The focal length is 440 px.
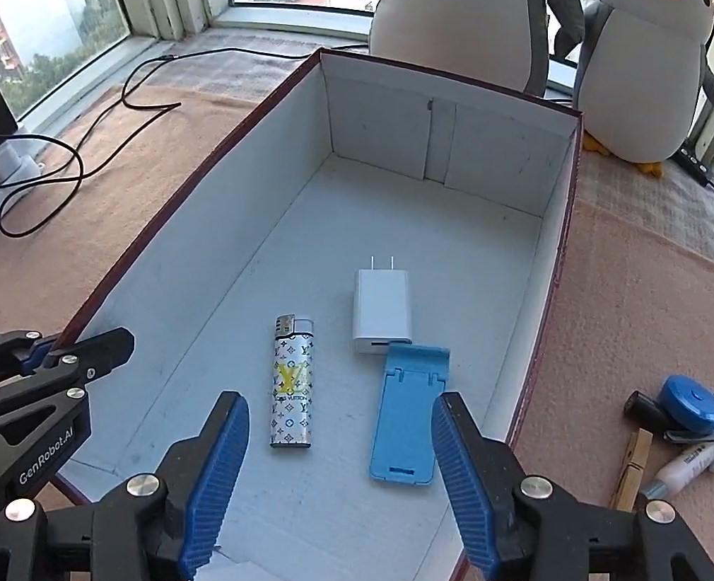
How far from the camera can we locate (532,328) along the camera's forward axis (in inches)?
7.14

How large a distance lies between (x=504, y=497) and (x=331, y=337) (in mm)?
202

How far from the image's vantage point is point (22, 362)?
0.481 feet

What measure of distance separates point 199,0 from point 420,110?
18.02 inches

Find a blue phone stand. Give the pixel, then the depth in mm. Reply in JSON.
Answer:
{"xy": [408, 413], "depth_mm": 238}

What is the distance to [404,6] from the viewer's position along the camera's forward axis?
0.330m

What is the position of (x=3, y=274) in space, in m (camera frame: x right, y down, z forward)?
(-0.330, -0.015, 0.310)

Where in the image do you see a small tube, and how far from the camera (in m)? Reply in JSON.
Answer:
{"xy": [683, 467], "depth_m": 0.194}

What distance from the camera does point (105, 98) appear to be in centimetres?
45.5

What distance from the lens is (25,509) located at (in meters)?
0.058

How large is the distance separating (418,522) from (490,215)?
0.224 metres

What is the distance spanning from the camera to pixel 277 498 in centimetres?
21.8

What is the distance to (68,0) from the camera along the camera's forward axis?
39.2cm

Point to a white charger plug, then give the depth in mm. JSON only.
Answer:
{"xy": [382, 310], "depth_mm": 253}

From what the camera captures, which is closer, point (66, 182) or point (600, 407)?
point (600, 407)

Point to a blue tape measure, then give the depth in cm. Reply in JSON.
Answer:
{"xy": [690, 400], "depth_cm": 20.9}

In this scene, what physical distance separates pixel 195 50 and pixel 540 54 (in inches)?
17.49

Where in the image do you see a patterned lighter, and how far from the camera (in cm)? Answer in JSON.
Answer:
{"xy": [292, 381], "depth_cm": 24.4}

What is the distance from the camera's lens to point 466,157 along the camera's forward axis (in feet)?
1.004

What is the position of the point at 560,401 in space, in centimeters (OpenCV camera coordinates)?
(12.6, 6.8, 24.3)

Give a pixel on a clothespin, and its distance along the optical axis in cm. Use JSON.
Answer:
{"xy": [633, 469], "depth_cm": 20.4}

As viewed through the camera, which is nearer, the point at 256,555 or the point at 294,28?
the point at 256,555

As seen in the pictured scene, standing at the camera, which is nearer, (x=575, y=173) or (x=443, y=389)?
(x=575, y=173)
